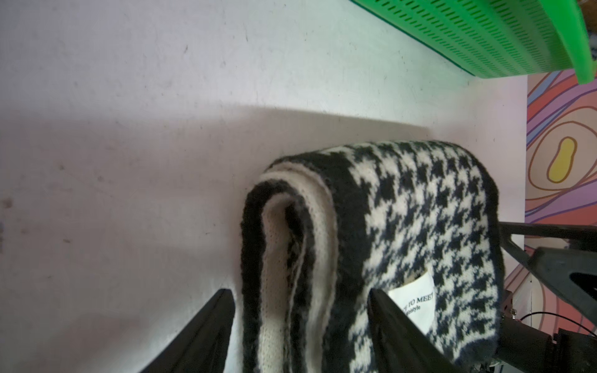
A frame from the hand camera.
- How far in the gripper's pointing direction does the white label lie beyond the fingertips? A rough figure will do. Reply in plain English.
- 30 mm from the fingertips.
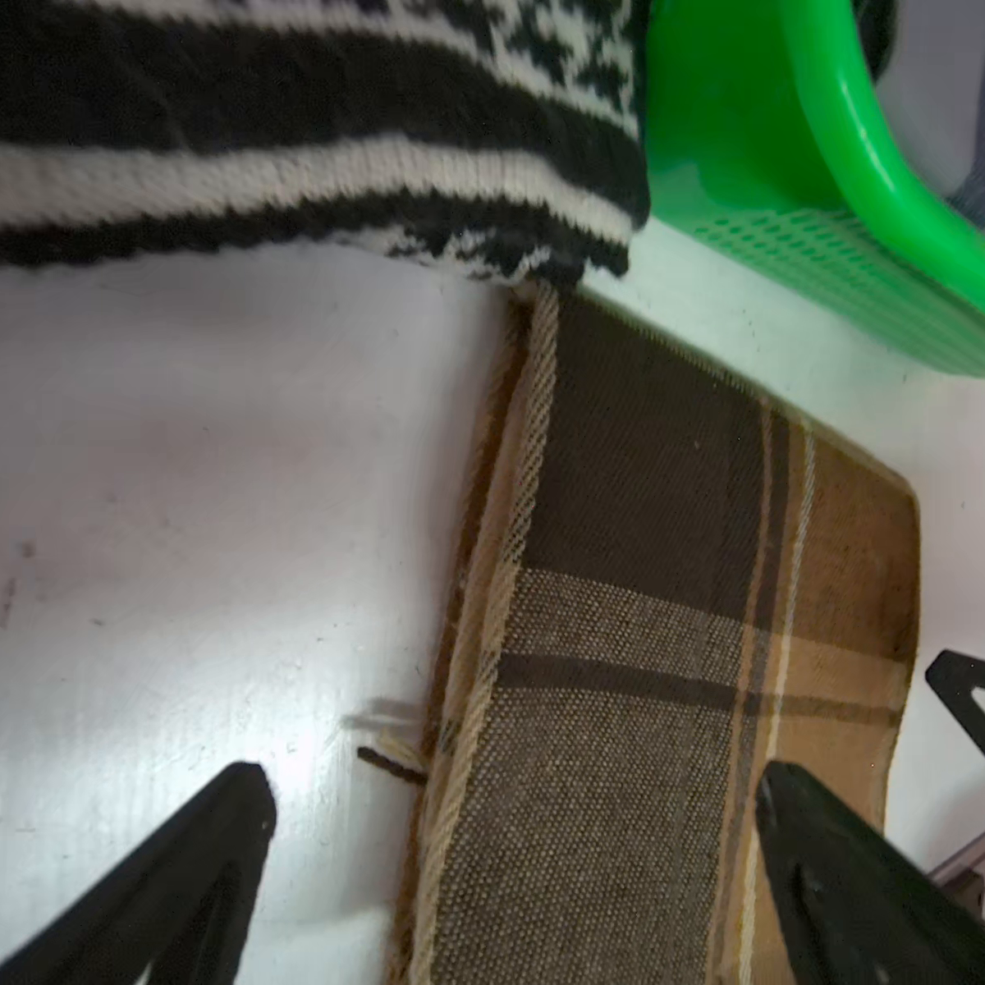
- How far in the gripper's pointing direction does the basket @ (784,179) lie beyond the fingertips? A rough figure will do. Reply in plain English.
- 113 mm from the fingertips.
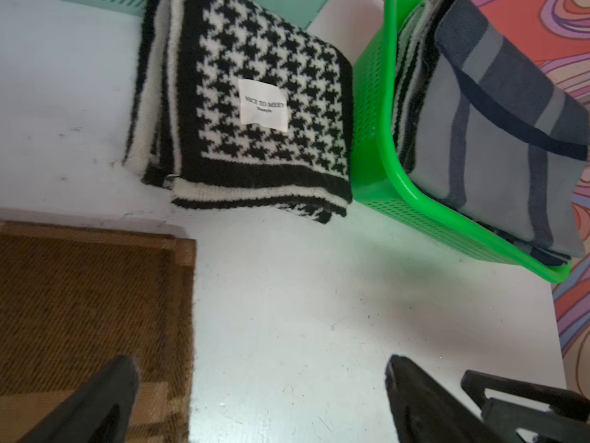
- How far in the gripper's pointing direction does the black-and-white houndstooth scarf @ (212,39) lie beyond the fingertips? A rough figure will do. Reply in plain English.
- 196 mm from the fingertips.
